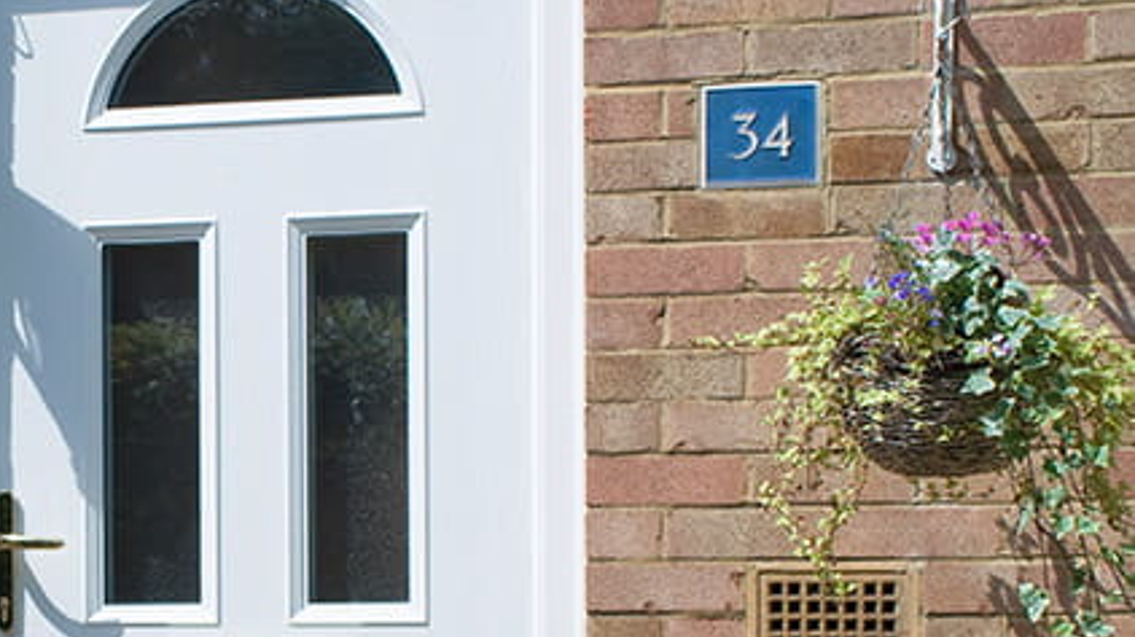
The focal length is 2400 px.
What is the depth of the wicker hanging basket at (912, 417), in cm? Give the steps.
Edge pixels: (843, 407), (987, 407)
Actual size ≈ 23.2 cm
Size in pixels = 987 − 843 = 144 px
Distance = focal length × actual size ÷ size in pixels = 2400 × 23.2 ÷ 144 = 386.7 cm
